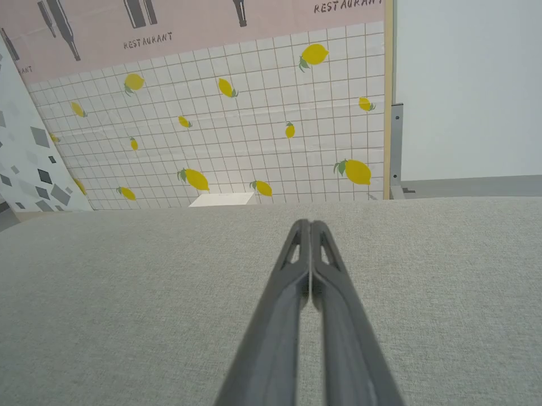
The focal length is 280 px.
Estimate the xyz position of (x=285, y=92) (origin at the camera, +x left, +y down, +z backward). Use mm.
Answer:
(-46, -324, -817)

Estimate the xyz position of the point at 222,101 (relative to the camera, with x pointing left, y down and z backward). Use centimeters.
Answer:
(14.9, -31.6, -88.8)

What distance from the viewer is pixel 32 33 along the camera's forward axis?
0.954 m

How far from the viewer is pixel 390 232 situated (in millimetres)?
320

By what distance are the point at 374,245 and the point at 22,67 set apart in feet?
4.389

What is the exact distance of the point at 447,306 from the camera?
21.5 centimetres

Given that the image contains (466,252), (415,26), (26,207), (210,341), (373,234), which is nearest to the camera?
(210,341)

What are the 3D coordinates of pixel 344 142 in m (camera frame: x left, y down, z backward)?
(-0.226, -0.183, -0.834)

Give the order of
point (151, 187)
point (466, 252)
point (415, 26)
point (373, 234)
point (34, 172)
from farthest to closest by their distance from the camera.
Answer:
point (34, 172), point (151, 187), point (415, 26), point (373, 234), point (466, 252)

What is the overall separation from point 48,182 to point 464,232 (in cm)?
157.1

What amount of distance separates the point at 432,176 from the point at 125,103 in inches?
43.75

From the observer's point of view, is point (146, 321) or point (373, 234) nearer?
point (146, 321)

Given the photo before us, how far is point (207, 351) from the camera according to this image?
0.750 feet

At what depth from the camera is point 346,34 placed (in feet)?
2.293

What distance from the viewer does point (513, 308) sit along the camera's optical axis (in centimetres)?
20.1

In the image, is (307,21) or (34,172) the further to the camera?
(34,172)

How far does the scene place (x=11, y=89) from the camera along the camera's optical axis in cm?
109.2

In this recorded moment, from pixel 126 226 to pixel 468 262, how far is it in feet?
1.556

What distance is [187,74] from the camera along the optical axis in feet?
2.871

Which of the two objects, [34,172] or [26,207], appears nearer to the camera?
[34,172]

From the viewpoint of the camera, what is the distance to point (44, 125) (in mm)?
1140

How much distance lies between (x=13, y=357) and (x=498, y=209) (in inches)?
21.47

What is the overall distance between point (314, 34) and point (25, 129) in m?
1.195
